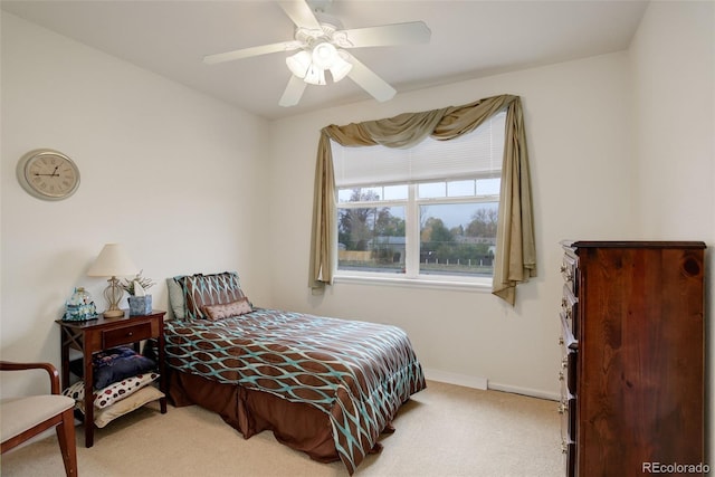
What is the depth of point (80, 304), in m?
2.408
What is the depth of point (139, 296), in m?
2.673
